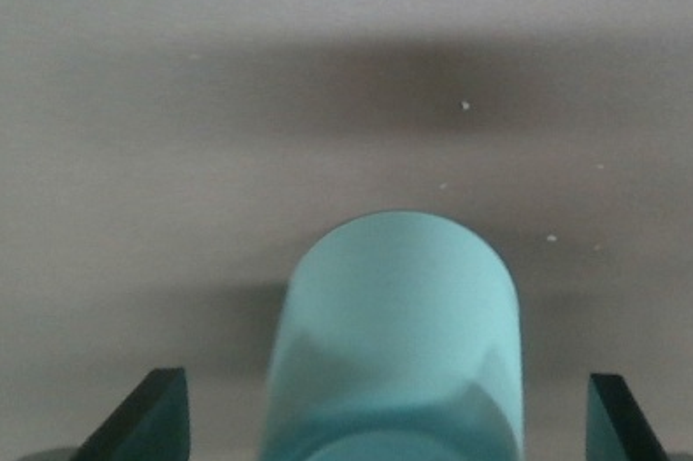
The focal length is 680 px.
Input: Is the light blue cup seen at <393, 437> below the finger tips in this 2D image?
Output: yes
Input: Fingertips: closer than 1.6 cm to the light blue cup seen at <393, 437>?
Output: no
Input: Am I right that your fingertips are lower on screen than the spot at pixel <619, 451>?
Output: no
